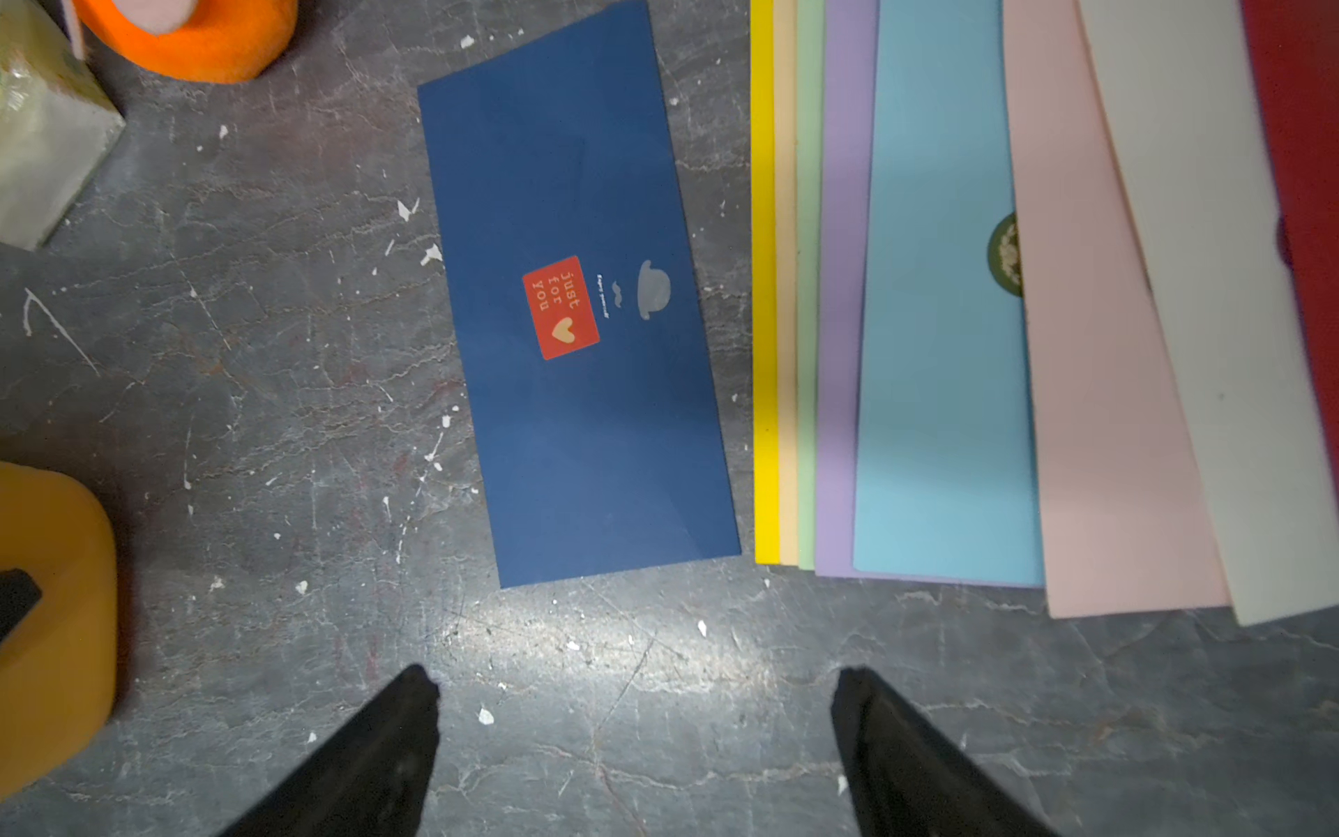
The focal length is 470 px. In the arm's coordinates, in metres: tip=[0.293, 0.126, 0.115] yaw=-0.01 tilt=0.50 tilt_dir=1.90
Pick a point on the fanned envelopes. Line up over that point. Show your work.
Fanned envelopes: pixel (941, 326)
Going straight down, the gripper lands at: (696, 547)
Gap right in the image ≈ 0.095 m
Gap up in the image ≈ 0.085 m
Image right, in the arm's axes = (cos(yaw), sin(yaw)) = (cos(-0.01), sin(-0.01)) = (1.000, -0.010)
Image up, in the arm's axes = (-sin(yaw), cos(yaw)) = (0.010, 1.000)
Move = gap right · image right + gap up · image up = 0.095 · (1.000, -0.010) + 0.085 · (0.010, 1.000) = (0.096, 0.084) m
Target = tip + move = (0.293, 0.126) + (0.096, 0.084) = (0.389, 0.210) m
Distance to move = √(0.096² + 0.084²) = 0.128 m
Already lined up (within 0.02 m)? 0.128 ≥ 0.02, so no
